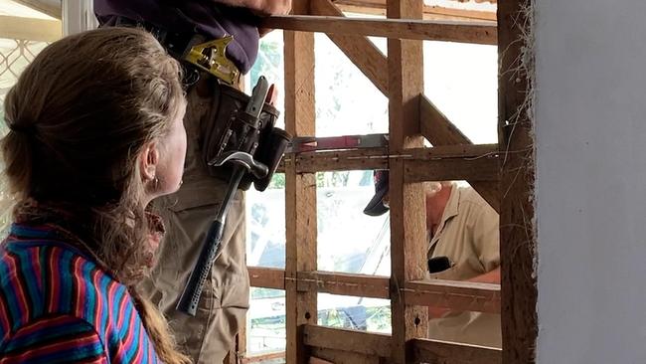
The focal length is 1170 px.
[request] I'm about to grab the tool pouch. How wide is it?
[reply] approximately 0.20 metres
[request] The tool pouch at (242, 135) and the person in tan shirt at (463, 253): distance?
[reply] approximately 1.18 metres
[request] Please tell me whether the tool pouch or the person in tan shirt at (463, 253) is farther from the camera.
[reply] the person in tan shirt
